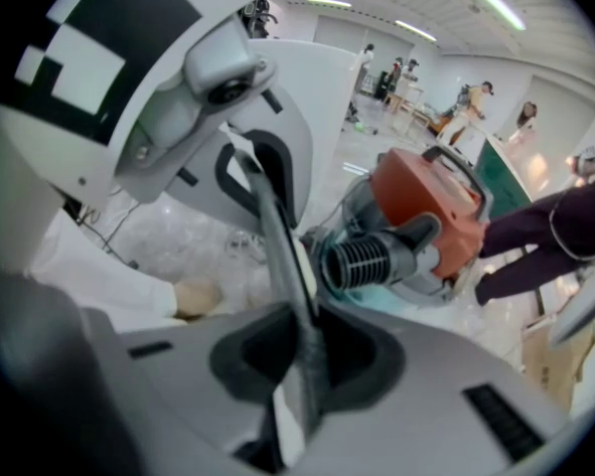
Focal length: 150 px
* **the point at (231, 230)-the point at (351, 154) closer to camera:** point at (231, 230)
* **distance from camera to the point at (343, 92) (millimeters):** 314
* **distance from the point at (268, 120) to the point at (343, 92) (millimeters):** 431
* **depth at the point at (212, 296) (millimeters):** 426
